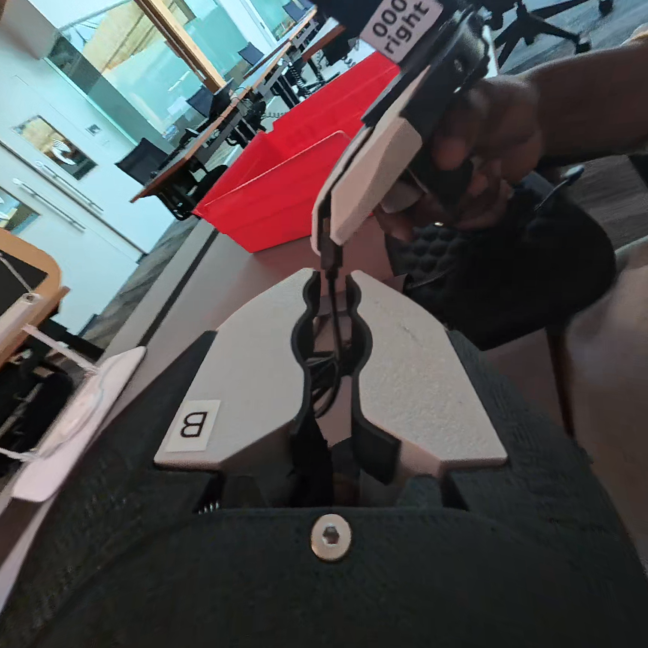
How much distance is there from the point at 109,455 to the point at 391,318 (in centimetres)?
7.8

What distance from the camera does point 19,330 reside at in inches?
18.98

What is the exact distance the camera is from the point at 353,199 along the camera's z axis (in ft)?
0.448

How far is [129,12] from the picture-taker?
464.5 centimetres

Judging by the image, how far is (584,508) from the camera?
0.191 feet

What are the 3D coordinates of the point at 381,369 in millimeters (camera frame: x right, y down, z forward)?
(15, 11, 89)

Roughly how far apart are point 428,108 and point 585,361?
0.139 meters

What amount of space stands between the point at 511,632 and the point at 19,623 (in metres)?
0.061

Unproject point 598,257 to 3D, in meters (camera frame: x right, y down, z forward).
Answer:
(0.151, -0.037, 0.183)

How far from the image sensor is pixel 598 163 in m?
1.066

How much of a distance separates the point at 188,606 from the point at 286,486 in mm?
19

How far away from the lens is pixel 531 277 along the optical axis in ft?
0.639

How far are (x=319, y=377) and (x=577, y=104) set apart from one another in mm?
243

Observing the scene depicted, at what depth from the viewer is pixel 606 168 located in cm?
104.0

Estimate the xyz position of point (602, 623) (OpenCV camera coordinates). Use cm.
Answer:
(3.3, 3.5, 4.3)

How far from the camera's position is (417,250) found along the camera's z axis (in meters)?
0.268

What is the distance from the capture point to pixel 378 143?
0.134 metres
